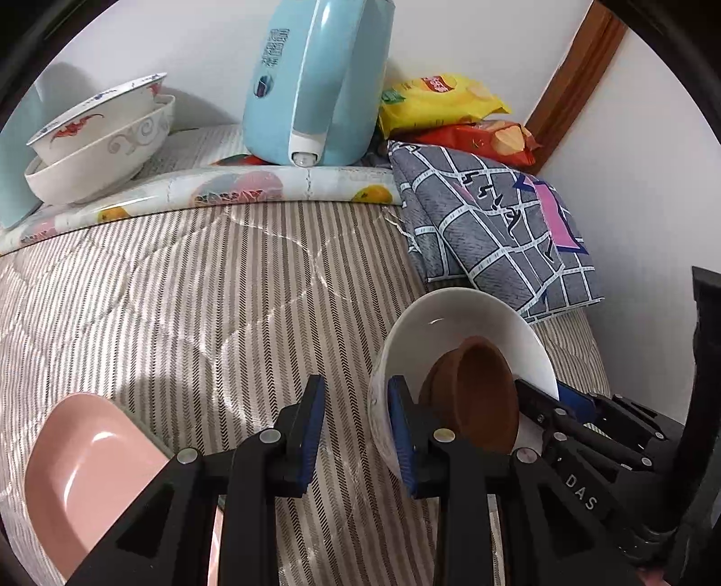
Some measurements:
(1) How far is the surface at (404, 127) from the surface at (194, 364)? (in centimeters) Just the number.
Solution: 31.6
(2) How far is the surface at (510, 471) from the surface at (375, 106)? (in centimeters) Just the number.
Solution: 30.4
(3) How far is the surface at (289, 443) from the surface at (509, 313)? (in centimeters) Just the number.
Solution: 14.5
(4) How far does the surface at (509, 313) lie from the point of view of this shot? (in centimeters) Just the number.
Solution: 15.3
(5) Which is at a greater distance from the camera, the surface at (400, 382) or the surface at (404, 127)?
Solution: surface at (404, 127)
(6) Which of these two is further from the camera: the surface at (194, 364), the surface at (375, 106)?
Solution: surface at (375, 106)
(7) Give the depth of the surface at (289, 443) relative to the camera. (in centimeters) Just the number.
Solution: 7.6
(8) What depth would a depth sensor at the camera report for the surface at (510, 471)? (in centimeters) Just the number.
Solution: 6.3
